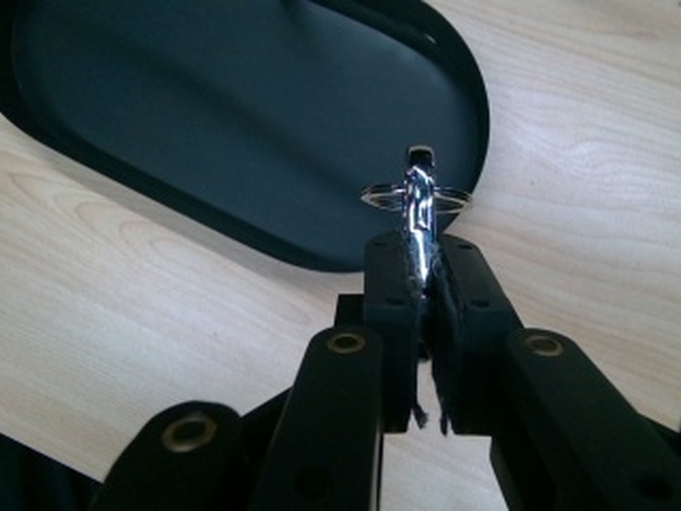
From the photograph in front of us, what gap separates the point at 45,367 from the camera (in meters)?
0.285

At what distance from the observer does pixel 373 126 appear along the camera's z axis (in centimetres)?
26.3

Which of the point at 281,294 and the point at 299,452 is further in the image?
the point at 281,294

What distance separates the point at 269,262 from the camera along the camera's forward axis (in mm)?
270

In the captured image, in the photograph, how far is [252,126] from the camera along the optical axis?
27.2 centimetres

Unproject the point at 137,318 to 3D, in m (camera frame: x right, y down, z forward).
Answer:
(-0.117, 0.037, 0.279)

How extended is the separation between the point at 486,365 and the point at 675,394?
9.15 inches

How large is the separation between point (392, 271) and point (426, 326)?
14 mm

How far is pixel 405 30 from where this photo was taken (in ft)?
0.858

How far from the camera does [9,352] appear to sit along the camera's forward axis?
0.289 meters

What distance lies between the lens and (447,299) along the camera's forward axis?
0.281 ft

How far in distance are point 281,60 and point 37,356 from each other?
226mm

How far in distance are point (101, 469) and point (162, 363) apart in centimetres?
7.2

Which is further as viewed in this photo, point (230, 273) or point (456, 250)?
point (230, 273)

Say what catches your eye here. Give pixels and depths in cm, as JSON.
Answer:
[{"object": "black oval metal tray", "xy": [250, 105], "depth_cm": 27.3}]

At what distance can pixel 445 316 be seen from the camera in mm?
86

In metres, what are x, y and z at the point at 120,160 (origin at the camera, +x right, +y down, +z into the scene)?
(-0.129, -0.056, 0.282)

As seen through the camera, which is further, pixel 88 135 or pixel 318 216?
pixel 88 135
